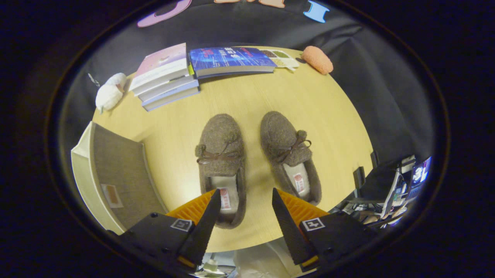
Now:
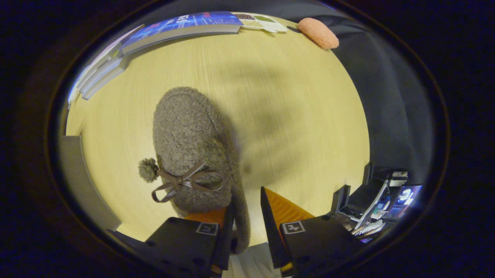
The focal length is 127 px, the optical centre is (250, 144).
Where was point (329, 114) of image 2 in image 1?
[336, 121]
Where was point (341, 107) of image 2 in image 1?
[343, 115]
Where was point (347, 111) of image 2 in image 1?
[347, 117]
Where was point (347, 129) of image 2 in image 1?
[350, 128]
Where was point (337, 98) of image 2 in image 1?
[339, 110]
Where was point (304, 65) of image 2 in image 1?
[316, 92]
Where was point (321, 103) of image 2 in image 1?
[331, 115]
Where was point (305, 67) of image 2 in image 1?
[317, 94]
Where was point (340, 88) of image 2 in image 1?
[340, 103]
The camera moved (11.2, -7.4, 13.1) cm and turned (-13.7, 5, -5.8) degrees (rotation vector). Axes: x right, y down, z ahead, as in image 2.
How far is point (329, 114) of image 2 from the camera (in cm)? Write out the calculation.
Same point in image 1: (336, 121)
Lens distortion: too large to triangulate
Depth ≈ 20.9 cm
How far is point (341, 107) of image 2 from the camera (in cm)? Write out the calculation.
Same point in image 1: (343, 115)
Lens distortion: too large to triangulate
Depth ≈ 22.3 cm
